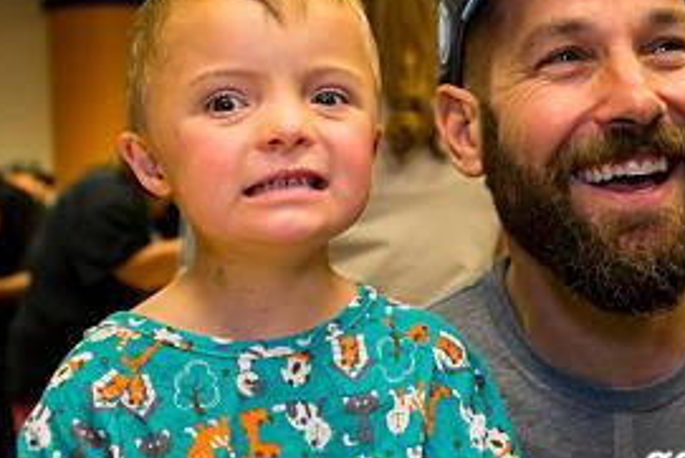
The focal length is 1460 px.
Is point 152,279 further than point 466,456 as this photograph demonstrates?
Yes

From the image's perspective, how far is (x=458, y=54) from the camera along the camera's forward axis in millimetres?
1047

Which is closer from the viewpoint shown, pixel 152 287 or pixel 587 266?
pixel 587 266

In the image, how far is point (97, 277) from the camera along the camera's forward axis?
1.26m

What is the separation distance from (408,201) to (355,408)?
3.05ft

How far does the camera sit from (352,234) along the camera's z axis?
1.66 meters

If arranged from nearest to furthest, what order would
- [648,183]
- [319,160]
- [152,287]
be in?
1. [319,160]
2. [648,183]
3. [152,287]

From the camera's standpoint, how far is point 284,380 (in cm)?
79

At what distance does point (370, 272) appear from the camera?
1.63 metres

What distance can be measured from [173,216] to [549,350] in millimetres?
465

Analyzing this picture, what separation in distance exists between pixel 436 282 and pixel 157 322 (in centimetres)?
89

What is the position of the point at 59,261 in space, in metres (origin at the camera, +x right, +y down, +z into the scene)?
(-0.24, 0.03, 1.29)

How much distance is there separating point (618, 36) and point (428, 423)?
30cm

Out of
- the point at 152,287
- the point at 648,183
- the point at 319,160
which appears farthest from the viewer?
the point at 152,287

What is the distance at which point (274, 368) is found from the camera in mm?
795

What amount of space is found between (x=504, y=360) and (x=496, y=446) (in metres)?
0.17

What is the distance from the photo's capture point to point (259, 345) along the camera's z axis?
0.80m

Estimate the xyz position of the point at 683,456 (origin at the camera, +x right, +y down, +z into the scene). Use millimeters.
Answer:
(226, 150, 945)

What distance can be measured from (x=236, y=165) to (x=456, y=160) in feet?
1.07

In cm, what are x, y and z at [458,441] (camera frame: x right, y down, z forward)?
(6, 12, 81)

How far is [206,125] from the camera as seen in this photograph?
779mm

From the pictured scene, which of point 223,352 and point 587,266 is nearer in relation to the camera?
point 223,352

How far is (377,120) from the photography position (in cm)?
83
